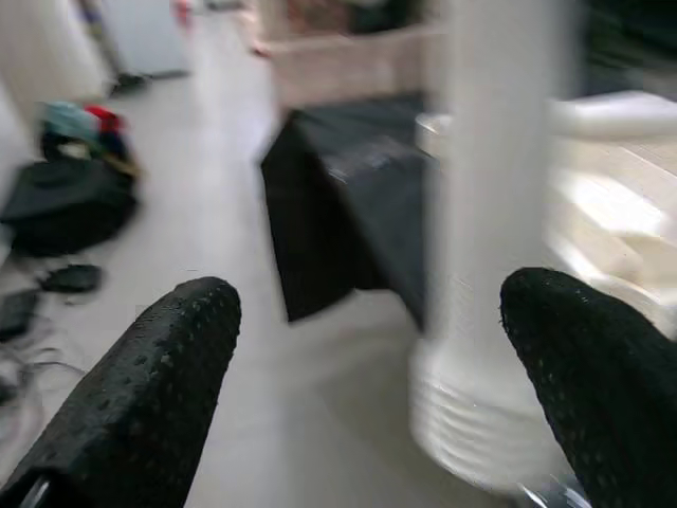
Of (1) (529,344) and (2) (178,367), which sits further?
(1) (529,344)

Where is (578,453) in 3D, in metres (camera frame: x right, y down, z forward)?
(0.041, 0.035, 0.073)

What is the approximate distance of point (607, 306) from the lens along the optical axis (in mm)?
75

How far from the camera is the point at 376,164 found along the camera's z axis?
504 millimetres

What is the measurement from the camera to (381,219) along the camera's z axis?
42.1 centimetres

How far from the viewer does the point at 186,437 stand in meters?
0.070

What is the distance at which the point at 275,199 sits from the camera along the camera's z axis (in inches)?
29.18

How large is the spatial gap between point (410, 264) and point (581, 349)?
0.295 m

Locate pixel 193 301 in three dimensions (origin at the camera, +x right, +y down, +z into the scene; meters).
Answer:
(-0.028, 0.010, 0.083)

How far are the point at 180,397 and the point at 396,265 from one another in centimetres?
31.0

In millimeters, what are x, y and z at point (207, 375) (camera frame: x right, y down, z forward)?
(-25, 23, 79)

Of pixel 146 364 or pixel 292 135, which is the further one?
pixel 292 135

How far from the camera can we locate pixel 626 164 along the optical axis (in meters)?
0.409

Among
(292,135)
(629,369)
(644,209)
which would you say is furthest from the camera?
(292,135)

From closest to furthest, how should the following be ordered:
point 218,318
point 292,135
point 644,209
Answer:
1. point 218,318
2. point 644,209
3. point 292,135

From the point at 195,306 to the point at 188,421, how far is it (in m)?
0.021

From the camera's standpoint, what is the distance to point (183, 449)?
0.069 m

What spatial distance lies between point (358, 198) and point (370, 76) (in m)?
0.748

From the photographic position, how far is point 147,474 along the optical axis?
0.201ft

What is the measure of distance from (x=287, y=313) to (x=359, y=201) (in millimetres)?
502

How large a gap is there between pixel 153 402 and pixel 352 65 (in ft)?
3.650

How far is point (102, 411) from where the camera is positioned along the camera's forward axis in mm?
58

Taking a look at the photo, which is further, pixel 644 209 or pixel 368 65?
pixel 368 65
